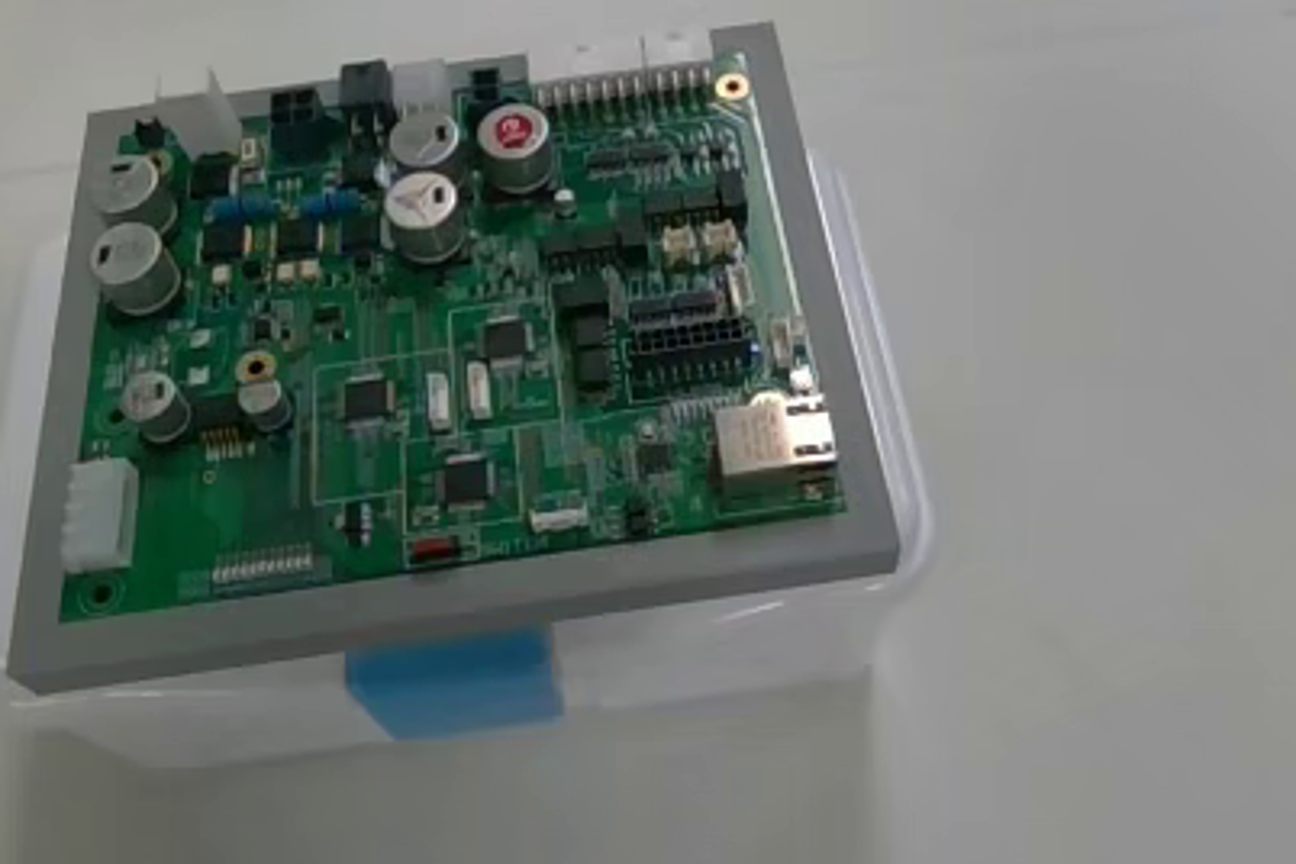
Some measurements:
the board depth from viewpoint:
29.5 centimetres
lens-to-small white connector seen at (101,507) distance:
27.6 centimetres
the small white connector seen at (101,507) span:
2.5 centimetres
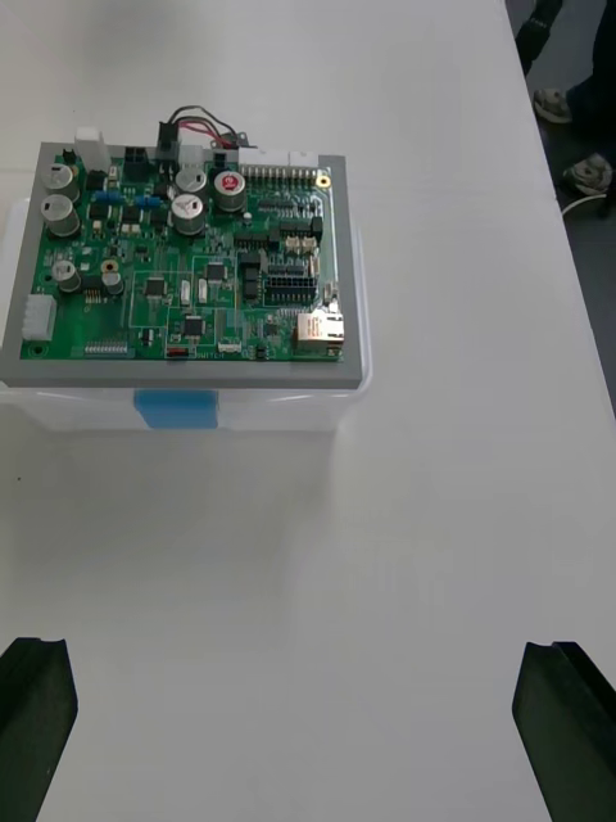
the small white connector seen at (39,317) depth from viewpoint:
26.2 centimetres
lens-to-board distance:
29.3 centimetres
